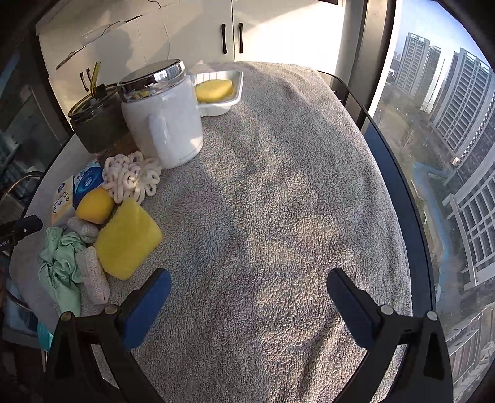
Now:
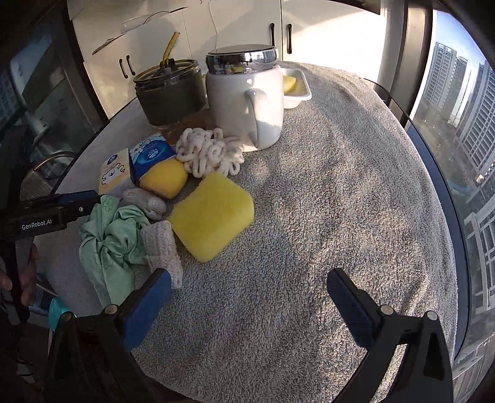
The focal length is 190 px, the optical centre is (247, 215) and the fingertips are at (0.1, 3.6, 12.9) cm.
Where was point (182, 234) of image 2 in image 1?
[102, 258]
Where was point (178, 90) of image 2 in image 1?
[103, 118]
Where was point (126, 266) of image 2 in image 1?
[72, 284]
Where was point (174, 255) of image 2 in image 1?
[99, 275]
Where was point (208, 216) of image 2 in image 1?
[119, 242]
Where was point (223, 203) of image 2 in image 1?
[131, 228]
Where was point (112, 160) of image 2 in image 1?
[61, 189]
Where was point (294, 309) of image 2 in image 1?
[197, 324]
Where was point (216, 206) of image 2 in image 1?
[125, 231]
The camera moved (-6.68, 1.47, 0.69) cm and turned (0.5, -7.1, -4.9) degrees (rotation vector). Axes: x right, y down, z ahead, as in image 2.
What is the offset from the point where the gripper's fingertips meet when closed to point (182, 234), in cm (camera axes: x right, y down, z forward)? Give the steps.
Match in image 1: (102, 258)
Lens distortion: too large to triangulate
Depth by eye ≈ 14.0 cm
Right of the camera ≈ -5.0 cm
Down from the camera ≈ 1.4 cm
From the fingertips = (right, down, depth) - fingertips = (-5.0, 1.4, 14.0) - (0.1, 3.6, 12.9) = (-5.1, -2.2, 1.1) cm
Would closing now pinch that exact spot? no
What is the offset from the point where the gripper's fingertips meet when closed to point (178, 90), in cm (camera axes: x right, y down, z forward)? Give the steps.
Match in image 1: (103, 118)
Lens distortion: too large to triangulate
Depth by eye ≈ 17.1 cm
Right of the camera ≈ -7.9 cm
Down from the camera ≈ -14.3 cm
From the fingertips = (right, down, depth) - fingertips = (-7.9, -14.3, 17.1) - (0.1, 3.6, 12.9) = (-8.0, -17.9, 4.2) cm
Would closing now pinch that exact spot? no
